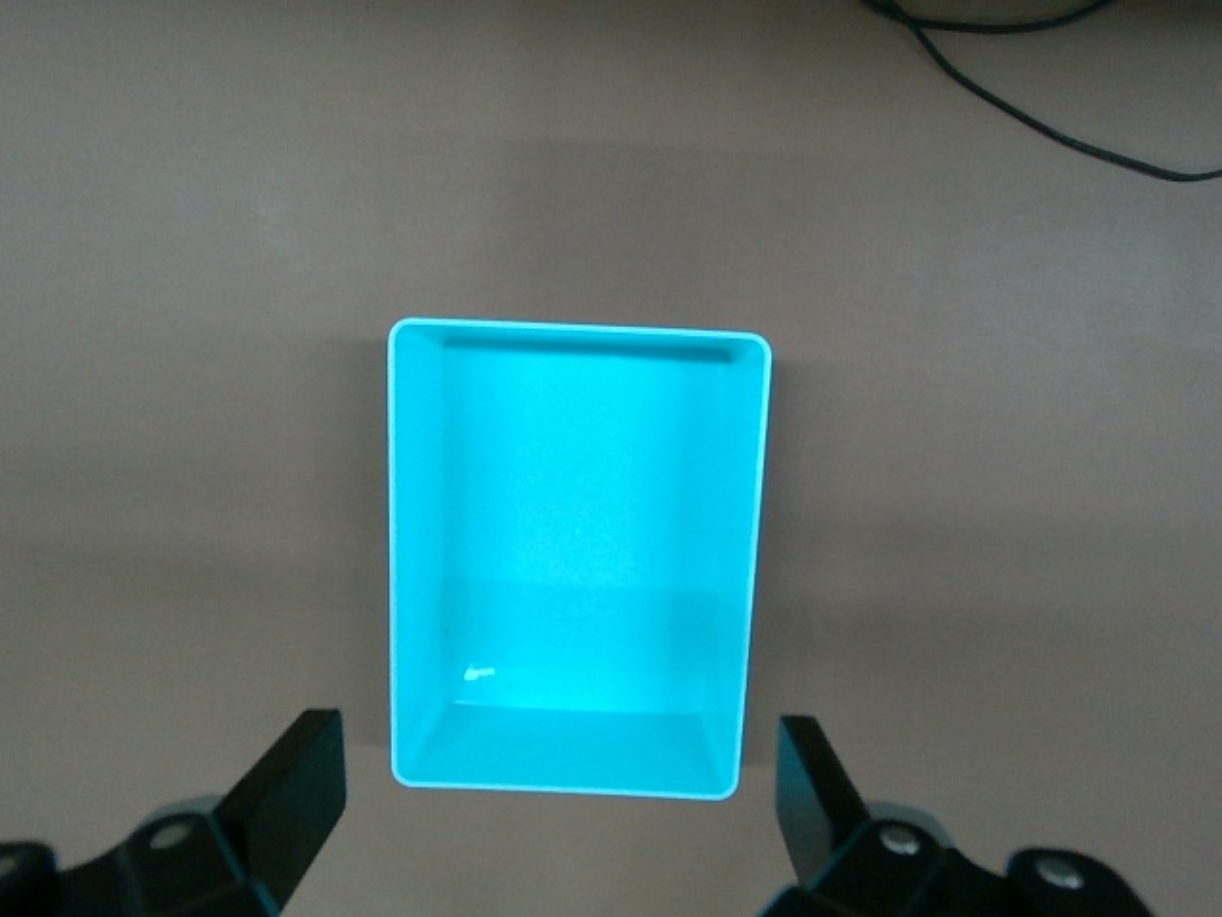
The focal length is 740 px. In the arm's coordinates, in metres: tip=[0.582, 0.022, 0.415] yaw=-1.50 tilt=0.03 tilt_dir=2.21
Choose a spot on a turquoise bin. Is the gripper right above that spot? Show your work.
Turquoise bin: at (579, 463)
Spot straight below the gripper: (608, 469)
Error right in the picture ≈ -0.023 m
Error up in the picture ≈ 0.005 m
Picture right, in the arm's axes = (cos(yaw), sin(yaw)) = (cos(-1.50), sin(-1.50)) = (0.071, -0.997)
Picture up, in the arm's axes = (-sin(yaw), cos(yaw)) = (0.997, 0.071)
Move = error right * picture right + error up * picture up = -0.023 * (0.071, -0.997) + 0.005 * (0.997, 0.071) = (0.003, 0.023) m
New position = tip + move = (0.582, 0.022) + (0.003, 0.023) = (0.585, 0.045) m
Distance to move = sqrt(0.003^2 + 0.023^2) = 0.023 m
Lined up (within 0.02 m)? 0.023 >= 0.02, so no
